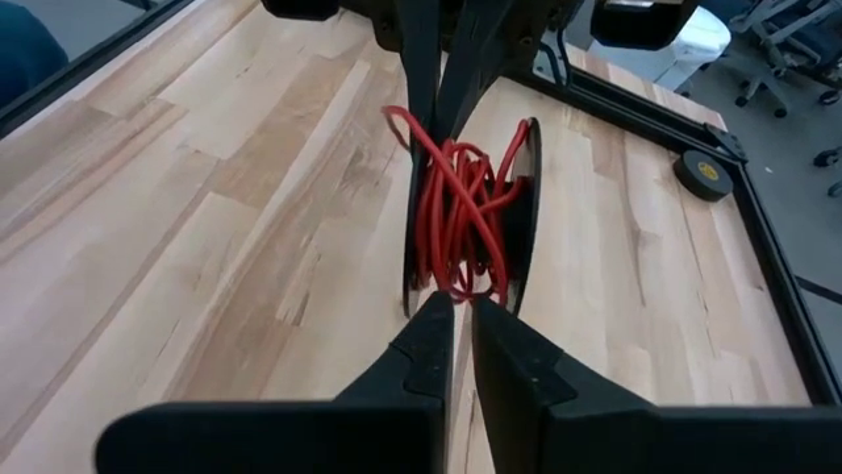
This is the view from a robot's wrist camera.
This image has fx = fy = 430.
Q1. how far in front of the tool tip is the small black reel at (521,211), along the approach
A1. 2.7 centimeters

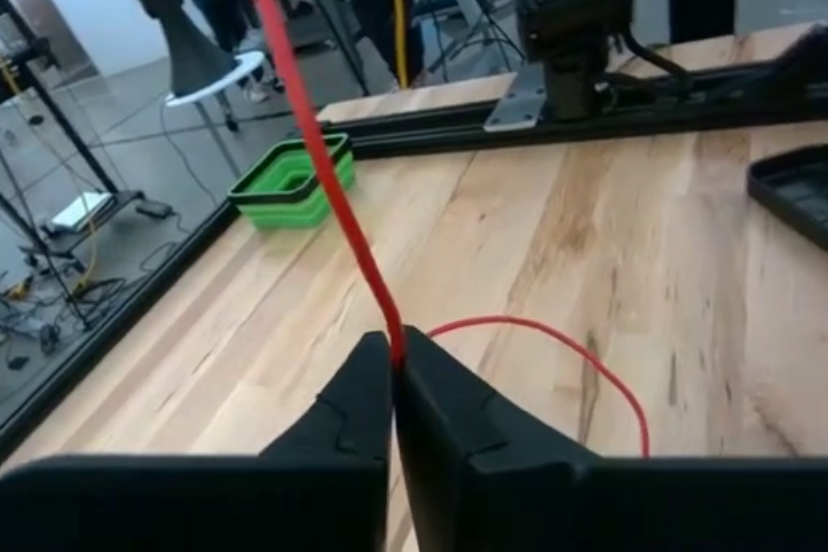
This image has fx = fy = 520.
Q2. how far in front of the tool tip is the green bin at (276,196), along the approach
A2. 42.6 centimeters

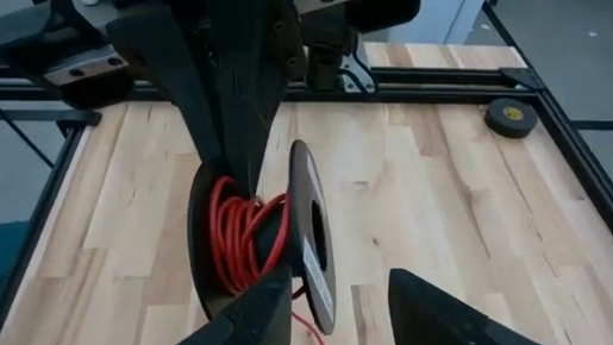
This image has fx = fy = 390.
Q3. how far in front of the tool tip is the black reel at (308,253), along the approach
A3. 1.7 centimeters

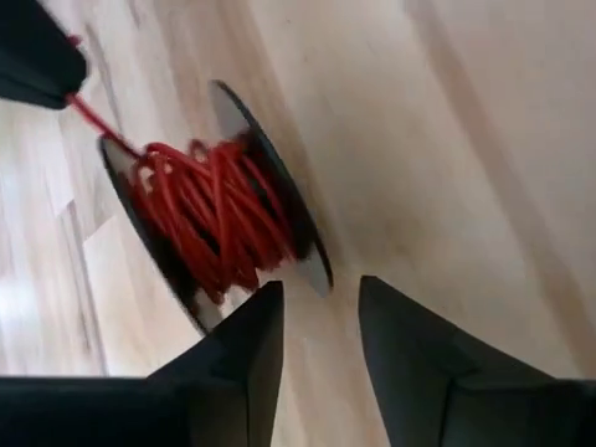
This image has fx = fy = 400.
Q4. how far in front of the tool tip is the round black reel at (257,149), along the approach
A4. 1.9 centimeters

